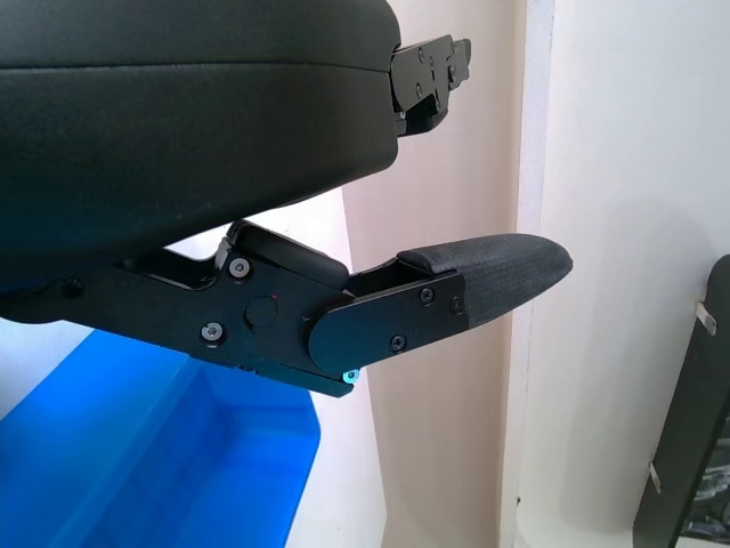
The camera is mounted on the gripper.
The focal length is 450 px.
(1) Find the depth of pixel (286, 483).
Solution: ~27.9 cm
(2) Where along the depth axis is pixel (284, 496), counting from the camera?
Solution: ~27.3 cm
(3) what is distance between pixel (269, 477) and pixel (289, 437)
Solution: ~2.9 cm
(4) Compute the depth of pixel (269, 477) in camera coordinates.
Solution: ~28.2 cm
